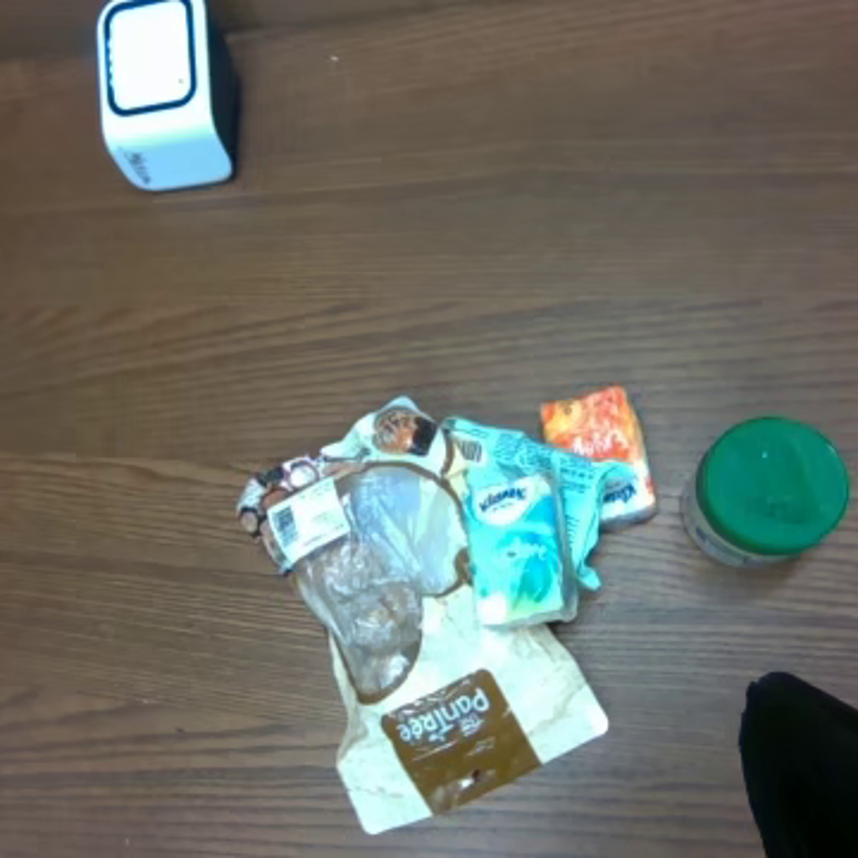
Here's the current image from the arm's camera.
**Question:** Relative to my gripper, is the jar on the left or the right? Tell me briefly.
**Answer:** That's right.

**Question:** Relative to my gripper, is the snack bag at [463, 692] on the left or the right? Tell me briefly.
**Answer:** That's right.

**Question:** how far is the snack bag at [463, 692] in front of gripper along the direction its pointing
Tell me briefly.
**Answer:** 25.0 cm.

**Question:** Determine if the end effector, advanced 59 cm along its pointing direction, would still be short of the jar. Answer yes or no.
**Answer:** No

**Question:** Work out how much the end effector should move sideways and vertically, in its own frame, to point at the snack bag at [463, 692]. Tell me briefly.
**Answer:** Shift 4.6 cm to the right and 23.5 cm down.

